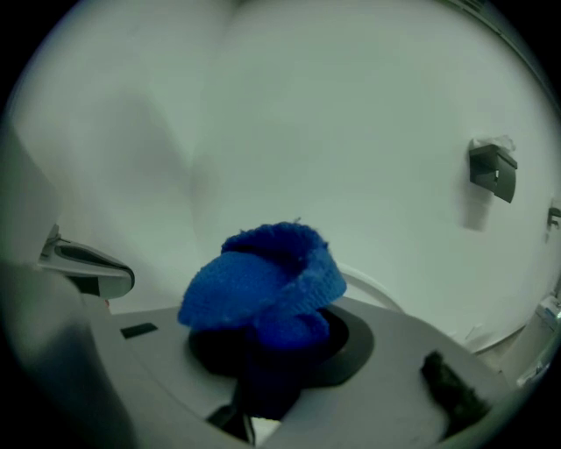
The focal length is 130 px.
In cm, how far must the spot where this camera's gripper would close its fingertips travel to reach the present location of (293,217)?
28.5

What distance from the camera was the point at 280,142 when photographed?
348mm

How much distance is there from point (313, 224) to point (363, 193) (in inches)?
6.12

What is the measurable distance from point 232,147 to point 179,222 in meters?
0.416

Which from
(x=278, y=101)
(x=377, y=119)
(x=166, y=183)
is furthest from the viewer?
(x=166, y=183)

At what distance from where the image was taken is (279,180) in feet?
1.226

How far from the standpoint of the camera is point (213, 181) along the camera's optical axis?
0.473 m

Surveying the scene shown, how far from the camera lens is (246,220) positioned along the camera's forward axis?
445 millimetres

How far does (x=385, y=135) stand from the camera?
24.3 centimetres

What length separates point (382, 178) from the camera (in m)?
0.271

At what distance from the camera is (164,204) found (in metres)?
0.449

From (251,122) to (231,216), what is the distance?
13.07 inches

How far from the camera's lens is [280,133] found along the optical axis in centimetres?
34.2

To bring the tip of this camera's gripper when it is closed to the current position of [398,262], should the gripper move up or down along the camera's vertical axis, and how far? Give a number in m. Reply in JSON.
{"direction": "down", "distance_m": 0.055}

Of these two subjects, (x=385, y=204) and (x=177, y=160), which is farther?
(x=177, y=160)

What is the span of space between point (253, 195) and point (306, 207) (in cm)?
17.4

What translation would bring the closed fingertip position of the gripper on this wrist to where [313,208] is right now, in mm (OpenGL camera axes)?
(93, 95, -247)

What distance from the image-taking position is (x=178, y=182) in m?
0.487

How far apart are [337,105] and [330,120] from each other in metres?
0.050

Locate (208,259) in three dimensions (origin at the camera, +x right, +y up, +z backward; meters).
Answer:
(-0.357, -0.172, -0.585)

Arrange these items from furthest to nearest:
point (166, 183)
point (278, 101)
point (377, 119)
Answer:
point (166, 183) > point (278, 101) > point (377, 119)

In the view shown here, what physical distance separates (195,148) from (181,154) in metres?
0.069

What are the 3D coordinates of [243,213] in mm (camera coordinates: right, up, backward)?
(-132, 35, -445)

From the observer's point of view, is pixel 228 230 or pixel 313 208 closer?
pixel 313 208

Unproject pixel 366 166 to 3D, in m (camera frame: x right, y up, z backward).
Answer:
(0.211, 0.143, -0.280)

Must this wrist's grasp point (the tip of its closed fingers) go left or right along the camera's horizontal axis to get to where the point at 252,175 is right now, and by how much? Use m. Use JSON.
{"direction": "left", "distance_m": 0.088}

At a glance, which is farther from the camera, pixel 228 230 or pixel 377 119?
pixel 228 230
